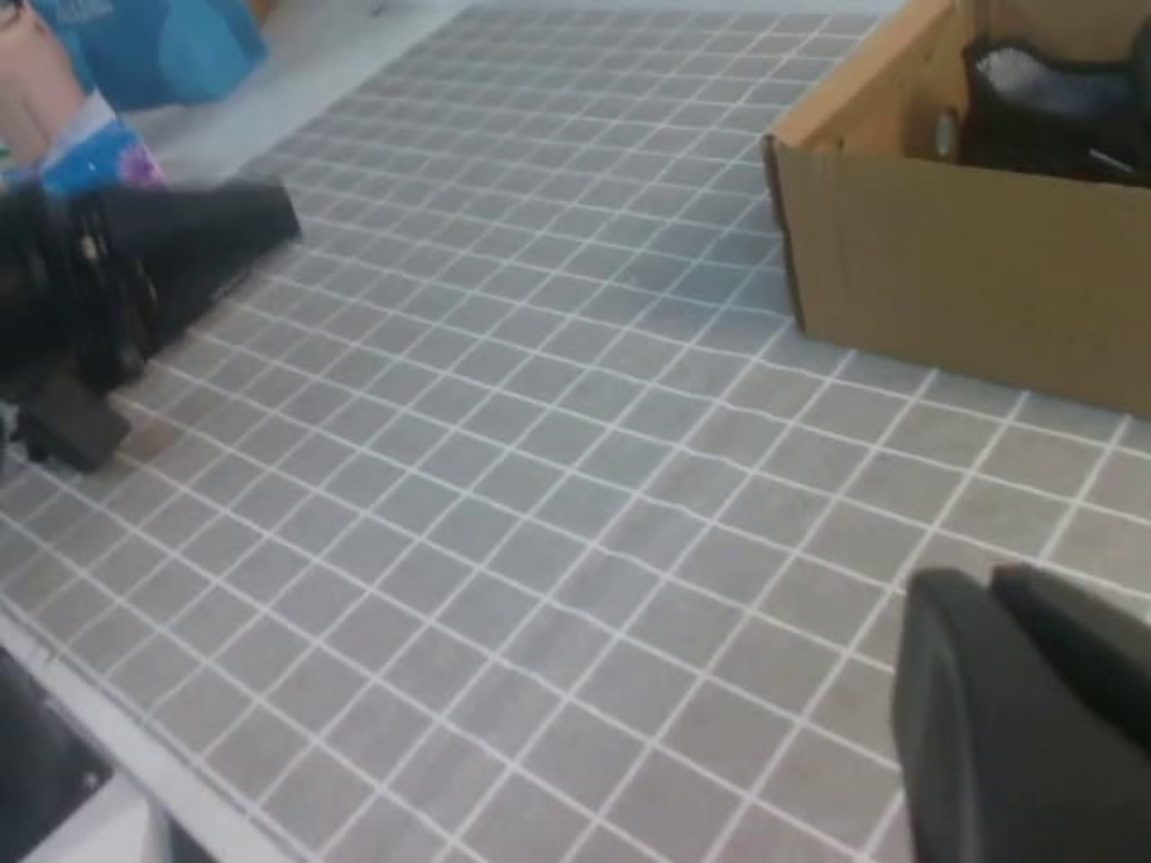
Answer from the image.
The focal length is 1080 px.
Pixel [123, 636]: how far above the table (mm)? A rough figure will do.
approximately 0 millimetres
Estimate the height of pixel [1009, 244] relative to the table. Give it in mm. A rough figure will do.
approximately 96 millimetres
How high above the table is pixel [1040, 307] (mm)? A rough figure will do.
approximately 62 millimetres
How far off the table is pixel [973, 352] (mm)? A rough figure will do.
approximately 24 millimetres
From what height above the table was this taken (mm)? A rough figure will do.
approximately 389 millimetres
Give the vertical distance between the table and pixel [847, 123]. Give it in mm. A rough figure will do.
approximately 99 millimetres
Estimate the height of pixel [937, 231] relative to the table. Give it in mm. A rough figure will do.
approximately 98 millimetres
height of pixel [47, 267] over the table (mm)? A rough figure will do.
approximately 226 millimetres
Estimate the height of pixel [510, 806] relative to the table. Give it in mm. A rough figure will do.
approximately 0 millimetres
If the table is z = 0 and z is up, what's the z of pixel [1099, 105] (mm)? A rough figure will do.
approximately 74 millimetres
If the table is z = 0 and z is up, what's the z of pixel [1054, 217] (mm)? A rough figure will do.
approximately 114 millimetres
